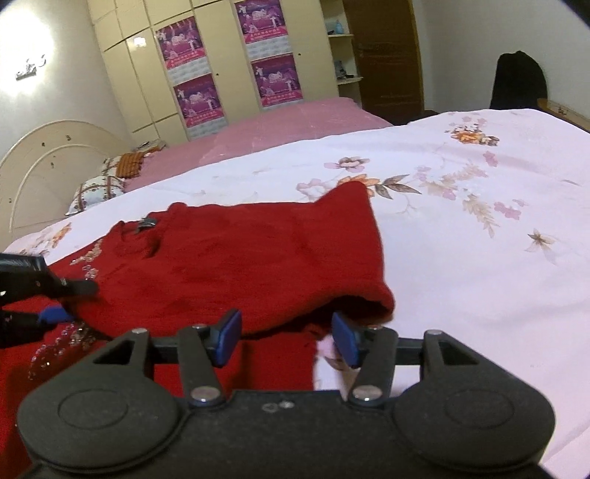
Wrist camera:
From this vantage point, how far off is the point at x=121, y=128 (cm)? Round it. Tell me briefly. Measured from the camera, the point at x=121, y=128 is 214 cm away.
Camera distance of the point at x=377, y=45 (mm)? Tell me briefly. The point at x=377, y=45 lies at roughly 2323 mm from the camera.
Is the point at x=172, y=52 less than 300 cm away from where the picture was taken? yes
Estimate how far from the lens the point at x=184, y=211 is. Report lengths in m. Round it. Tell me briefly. Relative to the camera, the point at x=184, y=211 sits at a depth of 0.33 m.
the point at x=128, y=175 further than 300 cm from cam no
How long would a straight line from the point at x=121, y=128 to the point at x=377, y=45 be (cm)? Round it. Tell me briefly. The Euclidean distance from the point at x=121, y=128 to the point at x=377, y=45 measures 288 cm.
